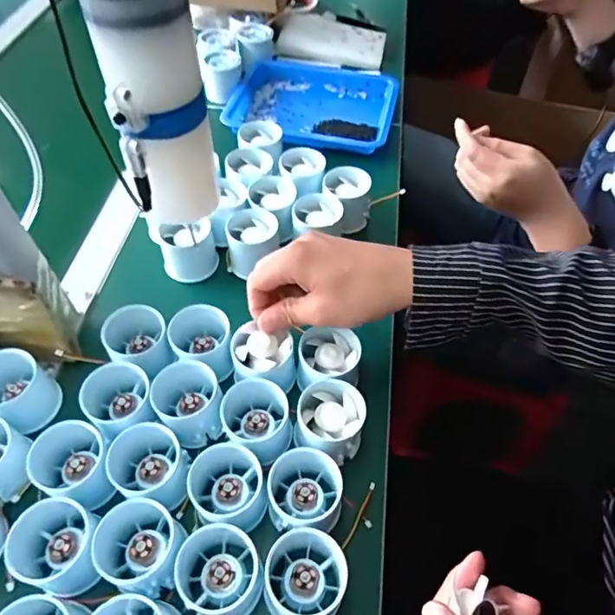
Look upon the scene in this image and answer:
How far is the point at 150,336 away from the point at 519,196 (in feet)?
1.199

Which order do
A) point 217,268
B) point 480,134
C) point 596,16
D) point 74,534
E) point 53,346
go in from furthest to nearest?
point 596,16
point 217,268
point 480,134
point 53,346
point 74,534

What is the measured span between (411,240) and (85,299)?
1.596ft

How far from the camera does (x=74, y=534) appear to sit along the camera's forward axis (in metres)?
0.347

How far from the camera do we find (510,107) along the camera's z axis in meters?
1.328

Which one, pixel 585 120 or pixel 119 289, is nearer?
pixel 119 289

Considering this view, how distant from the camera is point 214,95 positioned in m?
0.713

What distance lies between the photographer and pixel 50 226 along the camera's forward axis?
0.889m

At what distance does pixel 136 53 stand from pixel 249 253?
0.247m

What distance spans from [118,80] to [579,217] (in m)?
0.425

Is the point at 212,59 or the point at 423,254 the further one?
the point at 212,59

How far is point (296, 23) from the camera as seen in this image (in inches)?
32.41

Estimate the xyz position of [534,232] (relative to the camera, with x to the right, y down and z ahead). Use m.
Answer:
(0.227, -0.075, 0.500)

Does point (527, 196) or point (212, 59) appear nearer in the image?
point (527, 196)

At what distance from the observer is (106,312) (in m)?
0.511

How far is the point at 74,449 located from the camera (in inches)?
15.54

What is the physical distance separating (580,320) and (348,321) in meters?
0.171

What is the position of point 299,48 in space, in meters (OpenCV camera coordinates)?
(-0.013, -0.414, 0.795)

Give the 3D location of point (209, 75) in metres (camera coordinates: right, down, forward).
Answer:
(-0.137, -0.324, 0.696)

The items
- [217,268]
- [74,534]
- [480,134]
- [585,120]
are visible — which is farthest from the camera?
[585,120]

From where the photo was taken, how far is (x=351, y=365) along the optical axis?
416mm

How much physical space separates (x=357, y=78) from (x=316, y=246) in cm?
46.8

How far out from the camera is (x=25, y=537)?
0.349m
